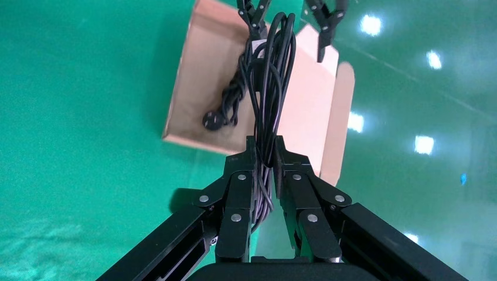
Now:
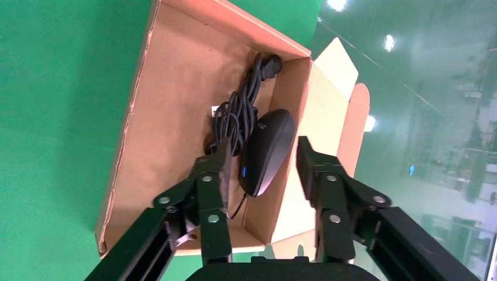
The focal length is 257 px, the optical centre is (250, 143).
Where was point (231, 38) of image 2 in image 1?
[239, 33]
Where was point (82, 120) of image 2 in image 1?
[158, 76]
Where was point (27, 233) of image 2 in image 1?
[131, 132]
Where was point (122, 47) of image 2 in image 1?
[177, 39]
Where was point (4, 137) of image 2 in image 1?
[124, 81]
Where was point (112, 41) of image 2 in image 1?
[172, 36]
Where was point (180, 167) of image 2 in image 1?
[210, 107]
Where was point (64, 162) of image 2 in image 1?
[149, 97]
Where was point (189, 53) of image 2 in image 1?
[213, 41]
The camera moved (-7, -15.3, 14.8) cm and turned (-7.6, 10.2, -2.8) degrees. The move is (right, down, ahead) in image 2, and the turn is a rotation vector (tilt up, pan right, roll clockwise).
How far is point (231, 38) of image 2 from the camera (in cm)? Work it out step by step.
Same point in image 1: (239, 33)
Lens distortion: small
Corrected for the turn = (239, 33) rotated by (7.6, -10.2, 2.8) degrees = (197, -15)
Shift in y = -15 − 38 = -53 px
Pixels from centre = -15 − 143 = -158 px
Depth = (focal length × move down − pixels from centre × move ahead) / shift = (257 × (-15.3) − (-158) × 14.8) / (-53) = (-3932.1 − (-2338.4)) / (-53) = -1593.7 / (-53) = 30.1 cm
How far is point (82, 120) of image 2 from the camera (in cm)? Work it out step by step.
Same point in image 1: (158, 76)
Lens distortion: small
Corrected for the turn = (158, 76) rotated by (7.6, -10.2, 2.8) degrees = (101, 24)
Shift in y = 24 − 120 = -96 px
Pixels from centre = 24 − 143 = -119 px
Depth = (focal length × move down − pixels from centre × move ahead) / shift = (257 × (-15.3) − (-119) × 14.8) / (-96) = (-3932.1 − (-1761.2)) / (-96) = -2170.9 / (-96) = 22.6 cm
